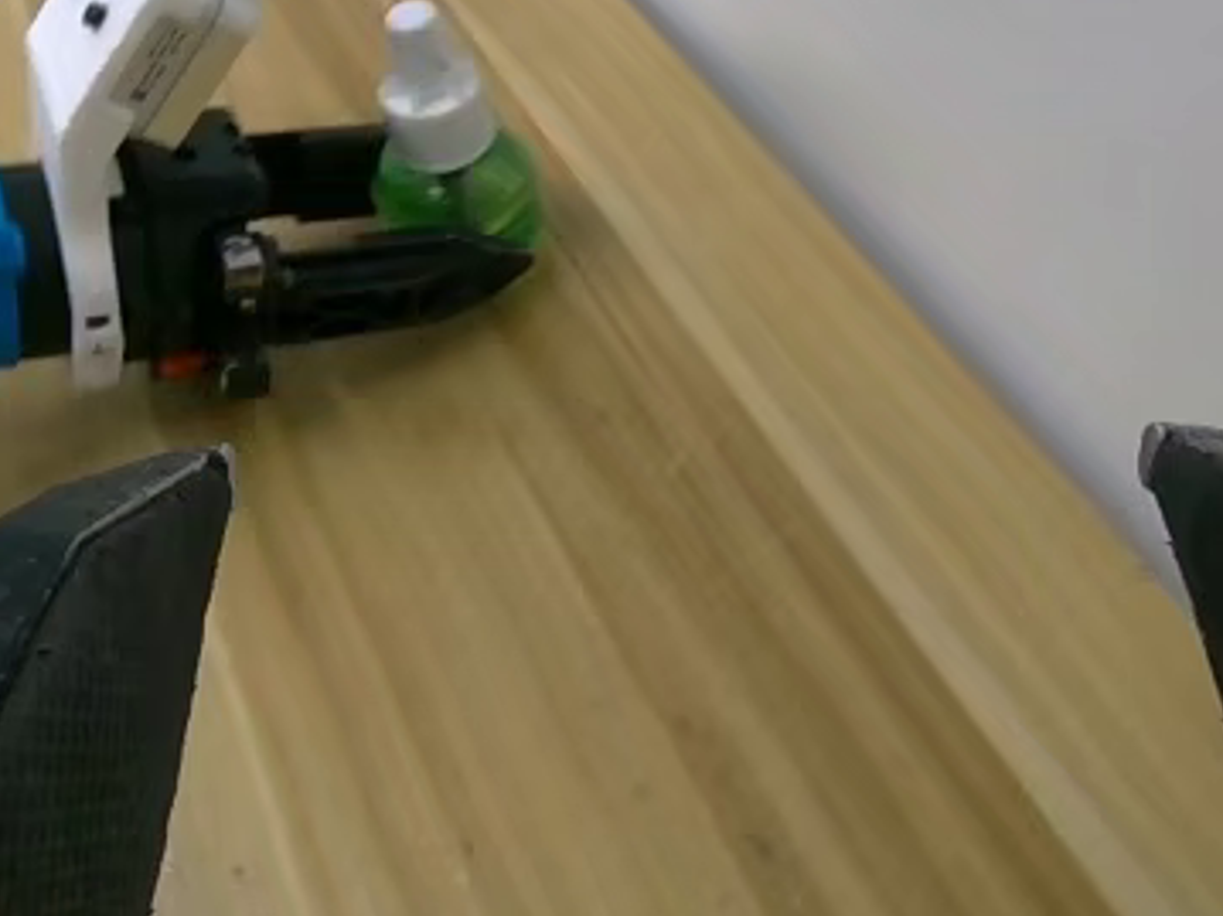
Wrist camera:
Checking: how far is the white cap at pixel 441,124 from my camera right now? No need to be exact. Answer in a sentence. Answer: In this image, the depth of the white cap at pixel 441,124 is roughly 14 inches.
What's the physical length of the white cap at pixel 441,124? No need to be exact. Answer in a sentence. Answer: The longest side of the white cap at pixel 441,124 is approximately 2 inches.
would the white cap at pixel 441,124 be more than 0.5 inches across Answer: yes
